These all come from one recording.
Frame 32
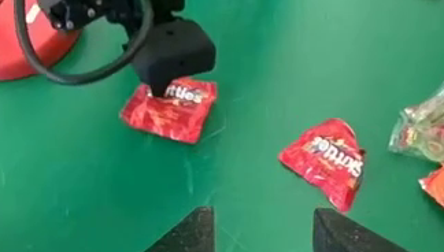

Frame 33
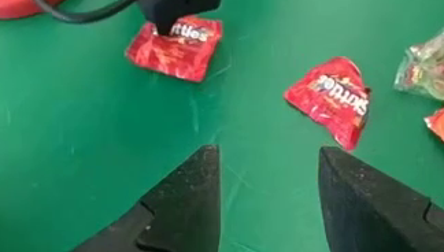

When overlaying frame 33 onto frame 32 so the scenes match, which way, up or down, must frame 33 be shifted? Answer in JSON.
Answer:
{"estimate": "down"}
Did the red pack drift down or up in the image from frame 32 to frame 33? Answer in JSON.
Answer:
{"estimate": "up"}
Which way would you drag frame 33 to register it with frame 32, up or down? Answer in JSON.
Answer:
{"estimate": "down"}
